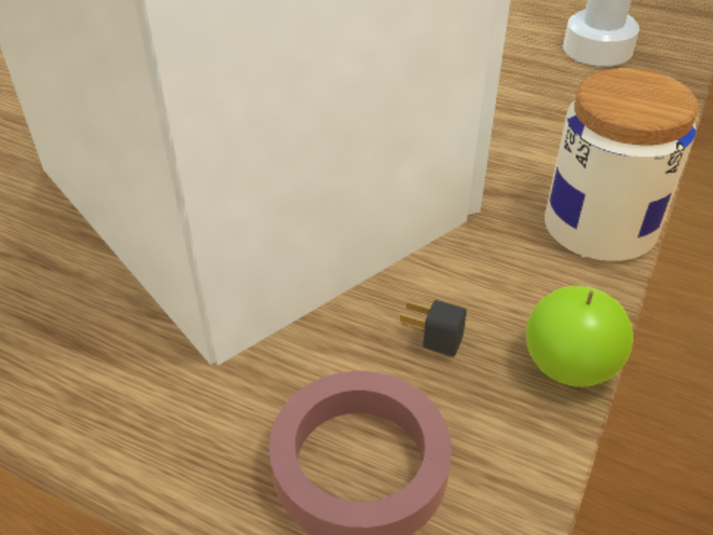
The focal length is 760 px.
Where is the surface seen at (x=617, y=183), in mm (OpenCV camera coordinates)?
(180, -58, 538)

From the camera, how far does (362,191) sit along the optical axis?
51.8cm

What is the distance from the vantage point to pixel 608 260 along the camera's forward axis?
1.926 ft

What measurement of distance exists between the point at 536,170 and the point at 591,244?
120 millimetres

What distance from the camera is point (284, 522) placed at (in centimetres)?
43.6

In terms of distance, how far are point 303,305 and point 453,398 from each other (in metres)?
0.125

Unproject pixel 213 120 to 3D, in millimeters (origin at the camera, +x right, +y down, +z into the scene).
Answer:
(-76, -78, 403)

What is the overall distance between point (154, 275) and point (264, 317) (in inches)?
3.35

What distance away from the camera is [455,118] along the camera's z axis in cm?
54.2

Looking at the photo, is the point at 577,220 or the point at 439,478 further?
the point at 577,220

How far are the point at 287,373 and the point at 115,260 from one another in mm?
181

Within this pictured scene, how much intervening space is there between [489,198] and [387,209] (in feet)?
0.447

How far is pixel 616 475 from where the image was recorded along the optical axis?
4.228ft

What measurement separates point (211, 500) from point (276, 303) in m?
0.140

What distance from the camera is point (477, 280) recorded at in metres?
0.579

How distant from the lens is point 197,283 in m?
0.467

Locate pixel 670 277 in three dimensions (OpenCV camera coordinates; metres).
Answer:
(0.652, 0.020, 1.627)

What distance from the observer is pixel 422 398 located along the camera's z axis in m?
0.471

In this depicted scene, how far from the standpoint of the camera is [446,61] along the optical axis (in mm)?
501
